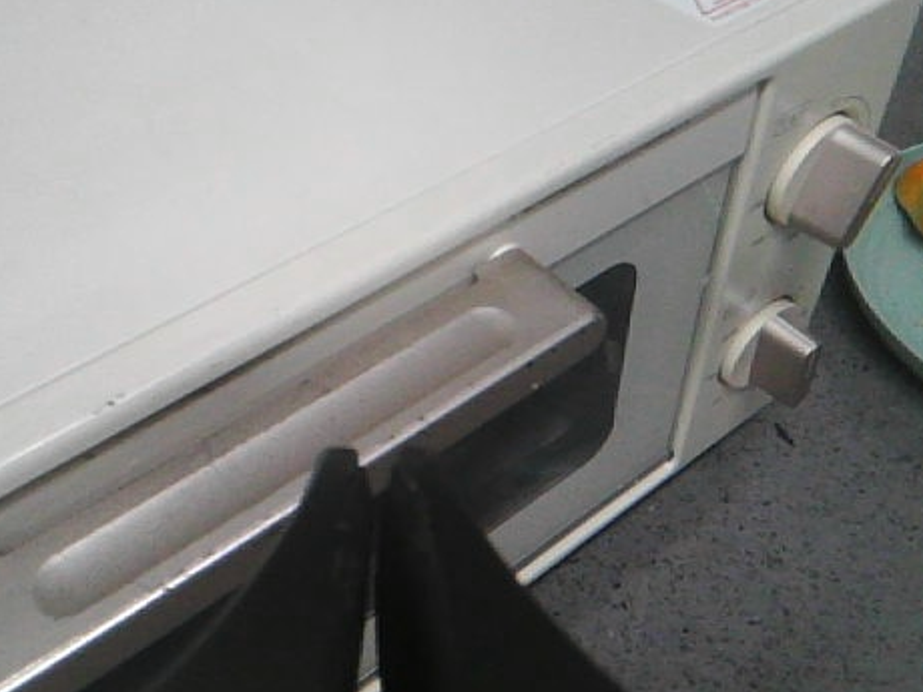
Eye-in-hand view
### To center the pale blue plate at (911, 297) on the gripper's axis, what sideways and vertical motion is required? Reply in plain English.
It's 240 mm right and 106 mm down in the gripper's frame.

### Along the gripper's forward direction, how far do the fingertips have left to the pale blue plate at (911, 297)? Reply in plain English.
About 302 mm, forward only.

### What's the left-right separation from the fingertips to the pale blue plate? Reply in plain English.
Roughly 240 mm right for the pale blue plate.

